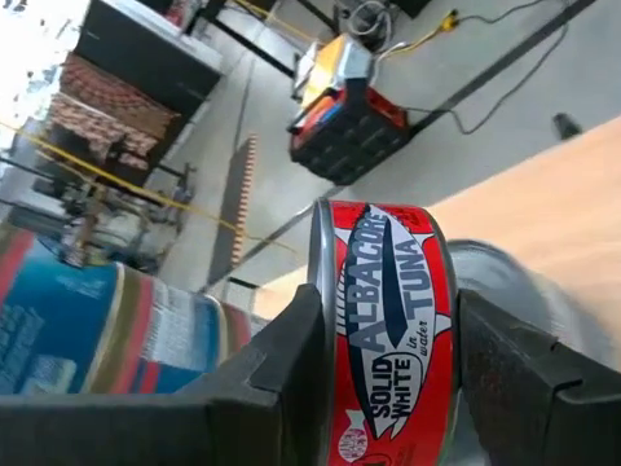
Input: Where along the depth axis is the surface at column 278, row 91, counting from the camera? Give it in m. Tell me briefly.
Output: Approximately 4.00 m.
Input: Quick one: the surface at column 459, row 75 nearer the lens than the can at column 382, row 322? (yes/no)
Output: no
Input: How far is the surface at column 247, row 140 from where the picture was taken? Give it in m. Tell me briefly.
Output: Its depth is about 4.14 m.
Input: For my depth test, please say which of the surface at column 298, row 133 and the surface at column 40, row 190 is the farther object. Tell me briefly.
Output: I think the surface at column 40, row 190.
Input: Which of the surface at column 542, row 113 and the surface at column 69, row 47 is the camera farther from? Tell me briefly.
Output: The surface at column 69, row 47, I'd say.
Input: How far is it from the surface at column 298, row 133 over to the can at column 382, row 322? Give it in m. Tell me briefly.
Output: roughly 2.11 m
Input: How far off is the surface at column 459, row 75 from the surface at column 247, row 140? Give it in m. Tell me briefly.
Output: Close to 2.61 m.
